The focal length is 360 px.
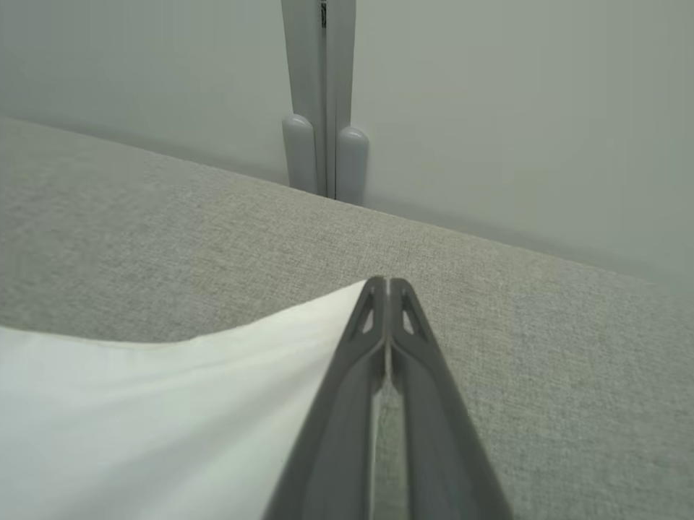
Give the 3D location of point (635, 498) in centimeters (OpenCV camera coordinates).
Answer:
(10.1, 8.5, 11.5)

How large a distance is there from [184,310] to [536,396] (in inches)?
5.79

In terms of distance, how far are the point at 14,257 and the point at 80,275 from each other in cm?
3.4

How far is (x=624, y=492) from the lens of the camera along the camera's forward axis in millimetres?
116

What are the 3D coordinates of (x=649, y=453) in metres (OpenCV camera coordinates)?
(0.116, 0.074, 0.125)

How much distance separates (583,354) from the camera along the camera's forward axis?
15.2cm

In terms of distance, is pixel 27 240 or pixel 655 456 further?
pixel 27 240

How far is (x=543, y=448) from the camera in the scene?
125mm

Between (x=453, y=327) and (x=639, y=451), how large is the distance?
0.083 meters

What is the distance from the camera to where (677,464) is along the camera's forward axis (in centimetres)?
12.2

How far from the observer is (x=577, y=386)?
5.58 inches

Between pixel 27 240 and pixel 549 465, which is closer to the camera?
pixel 549 465

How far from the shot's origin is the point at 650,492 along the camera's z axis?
4.56 inches

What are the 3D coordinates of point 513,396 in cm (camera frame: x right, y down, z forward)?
(6.6, 5.4, 13.7)

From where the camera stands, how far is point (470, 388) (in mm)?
138

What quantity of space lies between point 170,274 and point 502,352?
15.1 centimetres

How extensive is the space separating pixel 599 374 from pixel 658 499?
4.8 centimetres

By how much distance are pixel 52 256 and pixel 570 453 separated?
0.756ft

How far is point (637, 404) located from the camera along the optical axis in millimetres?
138

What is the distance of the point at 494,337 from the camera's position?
15.5 centimetres
